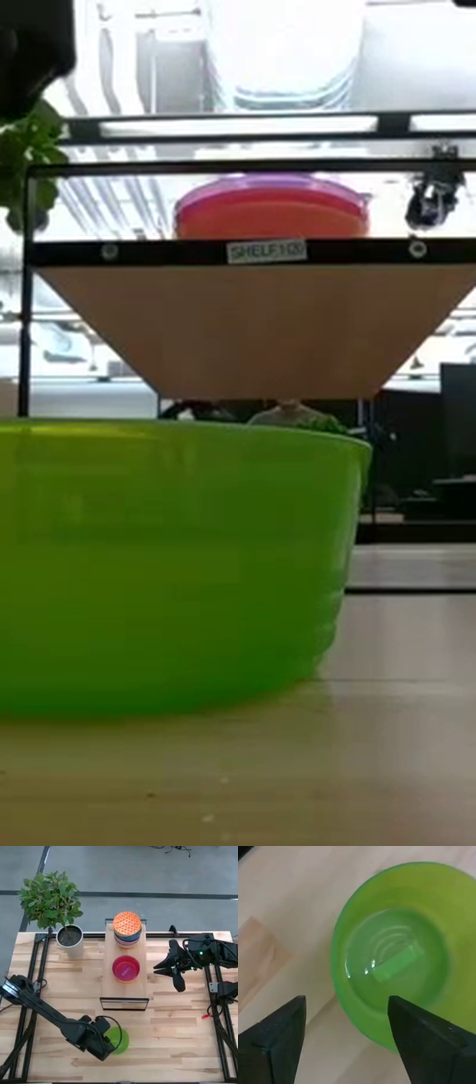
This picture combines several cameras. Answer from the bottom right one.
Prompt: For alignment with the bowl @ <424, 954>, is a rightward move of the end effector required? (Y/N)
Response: Y

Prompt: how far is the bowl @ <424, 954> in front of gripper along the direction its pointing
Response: 72 millimeters

